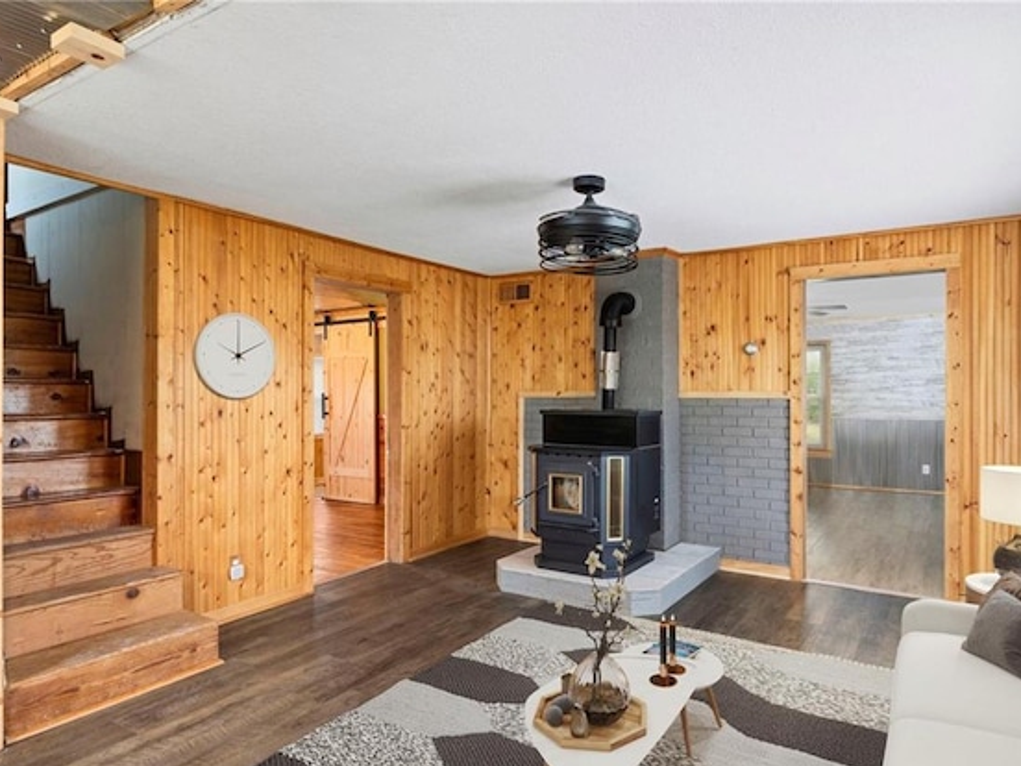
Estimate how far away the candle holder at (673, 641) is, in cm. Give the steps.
Edges: (669, 617), (680, 675)
Real size ≈ 23.1 cm
Size in pixels = √((680 - 669)² + (675 - 617)²) = 59 px
Focal length ≈ 620 px
Distance from the camera = focal length · real size / size in pixels = 620 · 23.1 / 59 = 242.7 cm
